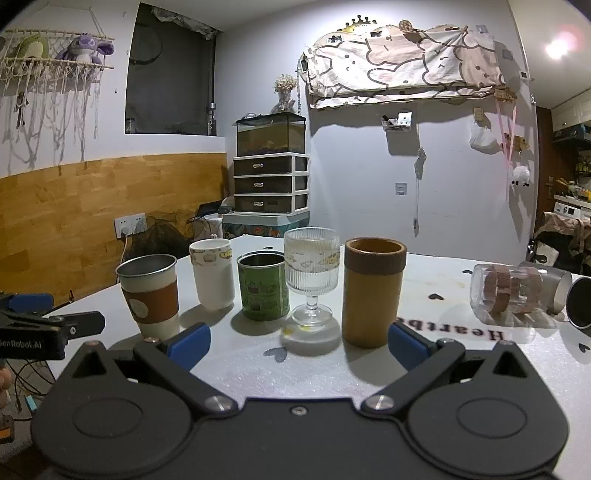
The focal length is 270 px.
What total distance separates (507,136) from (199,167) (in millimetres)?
1571

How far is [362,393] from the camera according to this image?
0.242m

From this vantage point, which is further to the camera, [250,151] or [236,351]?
[250,151]

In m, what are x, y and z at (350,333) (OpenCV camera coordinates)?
(0.059, 0.094, 0.324)

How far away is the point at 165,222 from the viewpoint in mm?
1018

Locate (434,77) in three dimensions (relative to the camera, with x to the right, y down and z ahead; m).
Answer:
(0.587, -0.792, 0.921)

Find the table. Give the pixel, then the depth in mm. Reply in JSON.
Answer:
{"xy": [446, 315], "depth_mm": 369}

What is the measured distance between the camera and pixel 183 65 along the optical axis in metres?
1.219

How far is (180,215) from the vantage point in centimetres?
132.9

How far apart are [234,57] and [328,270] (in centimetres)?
169.4

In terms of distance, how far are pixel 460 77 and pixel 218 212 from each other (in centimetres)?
139.0

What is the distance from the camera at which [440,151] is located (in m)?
1.057

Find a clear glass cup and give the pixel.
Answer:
[510, 287]

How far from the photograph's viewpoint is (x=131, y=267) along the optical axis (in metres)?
0.323

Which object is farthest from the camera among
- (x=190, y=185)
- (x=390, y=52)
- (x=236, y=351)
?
(x=190, y=185)

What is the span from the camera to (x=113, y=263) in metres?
1.002

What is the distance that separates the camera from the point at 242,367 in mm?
284

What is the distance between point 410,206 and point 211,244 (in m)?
1.047

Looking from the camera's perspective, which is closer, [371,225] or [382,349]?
[382,349]
